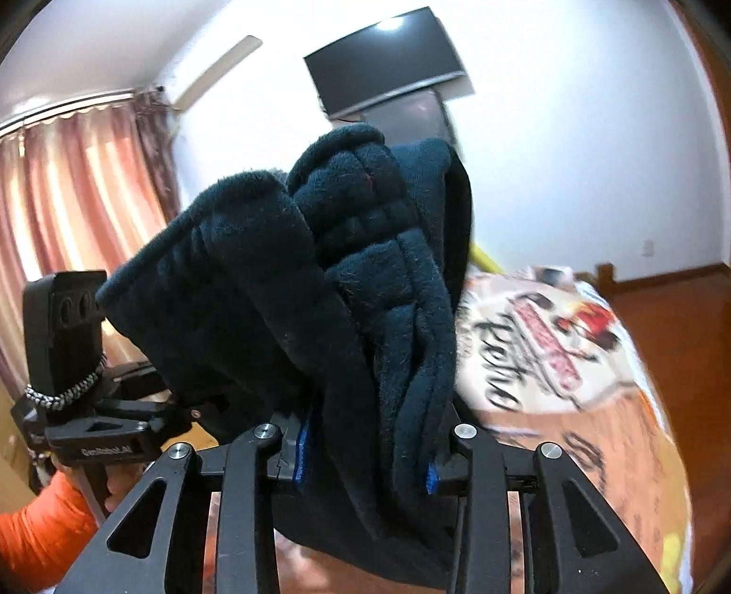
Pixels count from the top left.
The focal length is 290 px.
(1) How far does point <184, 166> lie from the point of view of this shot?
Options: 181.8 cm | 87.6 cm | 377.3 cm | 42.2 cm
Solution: 181.8 cm
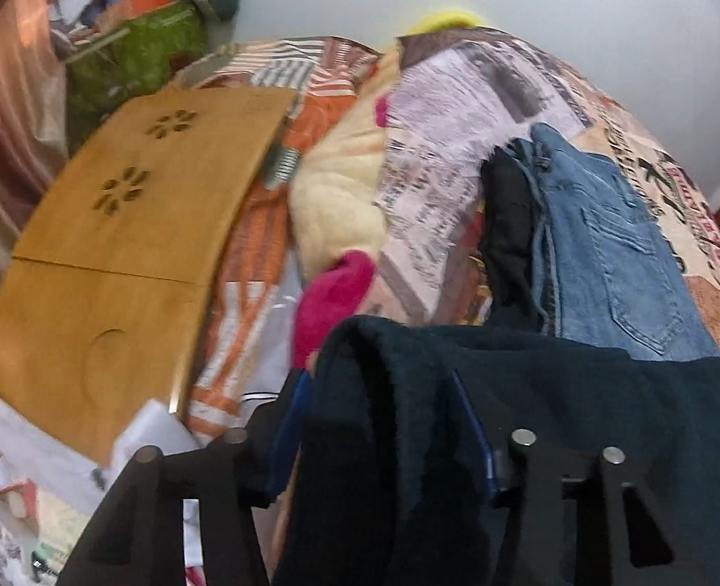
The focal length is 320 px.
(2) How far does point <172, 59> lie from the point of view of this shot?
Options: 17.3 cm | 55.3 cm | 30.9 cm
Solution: 55.3 cm
